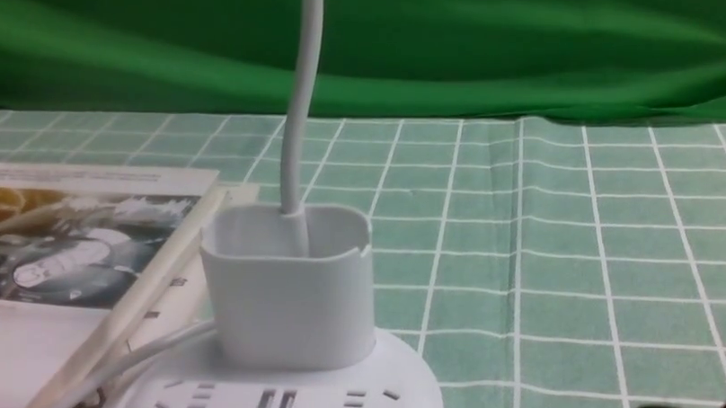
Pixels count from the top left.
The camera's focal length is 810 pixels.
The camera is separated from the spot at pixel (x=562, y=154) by 60 cm.
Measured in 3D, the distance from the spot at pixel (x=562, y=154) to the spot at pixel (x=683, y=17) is 15 cm.
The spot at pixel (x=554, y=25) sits 64 cm from the camera.
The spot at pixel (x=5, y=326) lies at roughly 38 cm from the camera.
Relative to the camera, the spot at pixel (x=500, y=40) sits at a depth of 65 cm.
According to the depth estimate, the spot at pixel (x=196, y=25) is 67 cm from the camera.
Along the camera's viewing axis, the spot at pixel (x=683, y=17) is 62 cm out.
